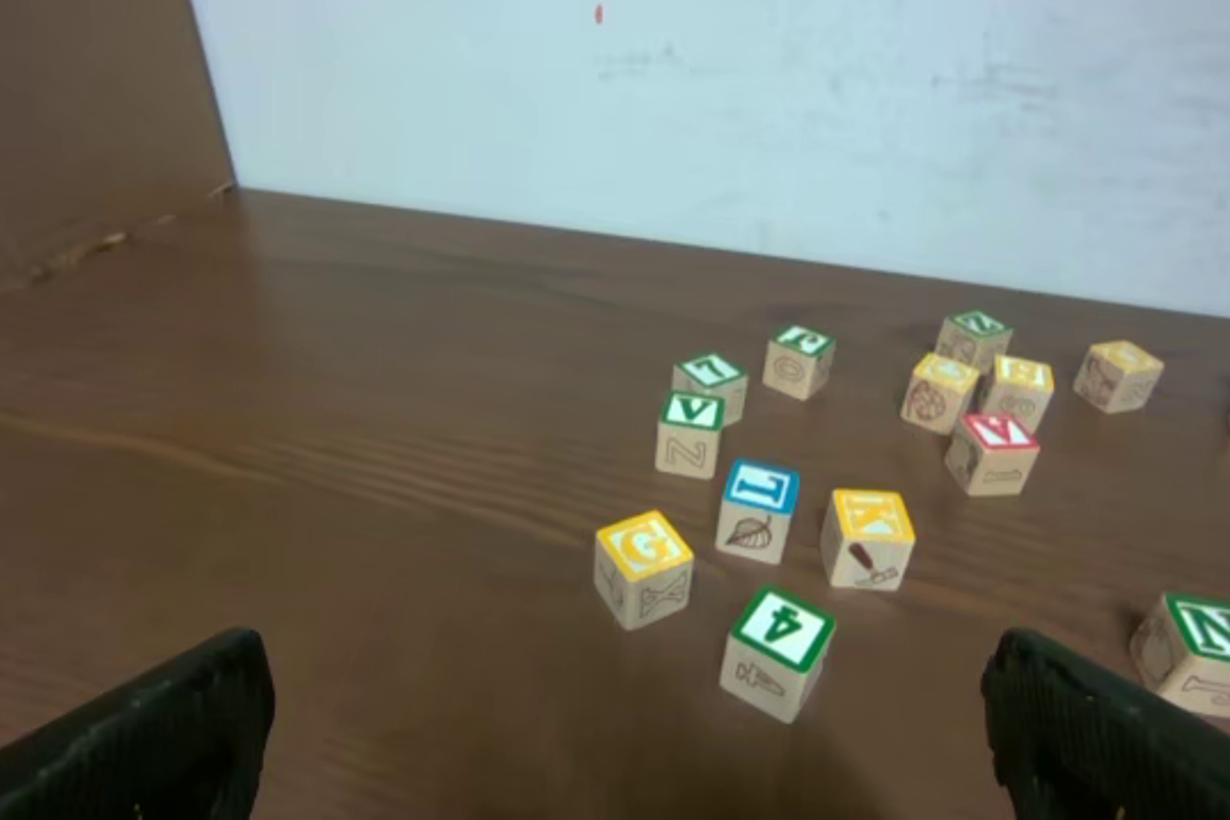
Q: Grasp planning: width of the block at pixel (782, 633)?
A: Close to 3.2 centimetres.
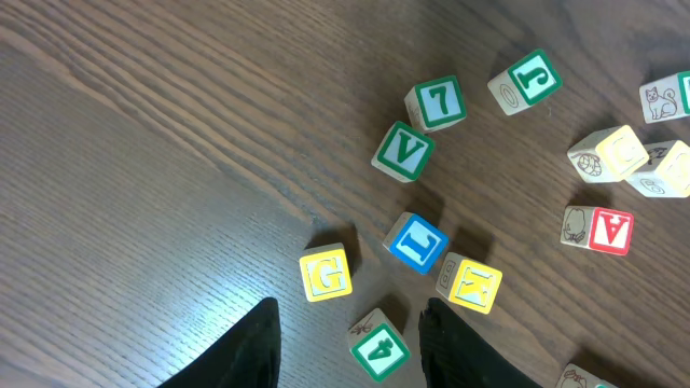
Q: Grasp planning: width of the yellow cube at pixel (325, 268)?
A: Close to 3.0 centimetres.
